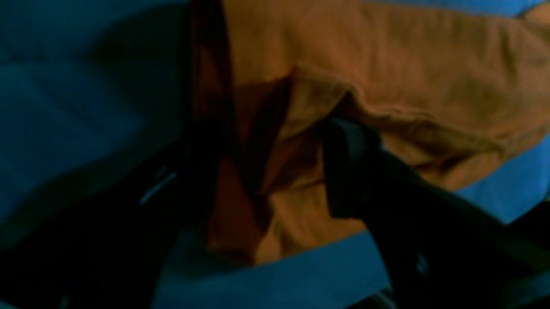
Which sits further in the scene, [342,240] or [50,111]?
[342,240]

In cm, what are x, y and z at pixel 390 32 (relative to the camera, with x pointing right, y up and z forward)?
(6.7, 7.6, 14.0)

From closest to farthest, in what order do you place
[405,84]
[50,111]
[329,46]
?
[50,111] → [329,46] → [405,84]

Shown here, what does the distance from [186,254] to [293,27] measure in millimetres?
125

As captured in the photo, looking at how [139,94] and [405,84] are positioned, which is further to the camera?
[405,84]

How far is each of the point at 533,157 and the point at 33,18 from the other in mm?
399

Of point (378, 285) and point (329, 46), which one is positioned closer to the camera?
point (329, 46)

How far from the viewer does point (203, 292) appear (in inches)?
4.98

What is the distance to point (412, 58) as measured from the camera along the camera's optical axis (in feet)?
0.48

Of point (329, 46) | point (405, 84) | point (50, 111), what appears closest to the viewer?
point (50, 111)

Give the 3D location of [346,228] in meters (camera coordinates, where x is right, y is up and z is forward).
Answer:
(0.044, -0.046, 0.151)

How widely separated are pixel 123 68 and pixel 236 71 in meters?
0.05

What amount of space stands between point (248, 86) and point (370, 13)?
9.1 cm

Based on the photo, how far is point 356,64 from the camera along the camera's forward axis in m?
0.13

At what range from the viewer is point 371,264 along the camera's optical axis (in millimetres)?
170

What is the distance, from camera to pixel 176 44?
0.10m

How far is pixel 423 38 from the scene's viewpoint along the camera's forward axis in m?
0.15

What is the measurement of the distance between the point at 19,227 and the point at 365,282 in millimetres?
196

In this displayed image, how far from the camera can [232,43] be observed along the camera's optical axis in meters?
0.10

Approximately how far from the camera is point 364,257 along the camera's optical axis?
0.548ft

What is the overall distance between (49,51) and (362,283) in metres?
0.21

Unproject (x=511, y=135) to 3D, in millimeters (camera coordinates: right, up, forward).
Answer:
(198, 19, 197)

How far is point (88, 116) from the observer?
95mm
